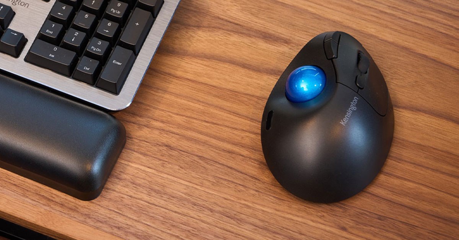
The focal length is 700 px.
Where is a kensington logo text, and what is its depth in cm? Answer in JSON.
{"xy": [350, 111], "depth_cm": 51.0}
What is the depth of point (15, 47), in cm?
54.2
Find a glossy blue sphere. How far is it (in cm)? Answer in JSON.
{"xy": [305, 84], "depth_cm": 52.1}
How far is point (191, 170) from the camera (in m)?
0.54
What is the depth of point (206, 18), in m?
0.60
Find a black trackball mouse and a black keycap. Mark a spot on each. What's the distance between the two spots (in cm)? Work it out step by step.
Black trackball mouse: at (328, 121), depth ≈ 50.7 cm
Black keycap: at (52, 57), depth ≈ 53.9 cm
Difference in the image plane ≈ 21.4 cm
Depth difference = 53.9 - 50.7 = 3.2 cm
Straight-line distance = sqrt(difference in the image plane^2 + depth difference^2) = sqrt(21.4^2 + 3.2^2) = 21.6 cm
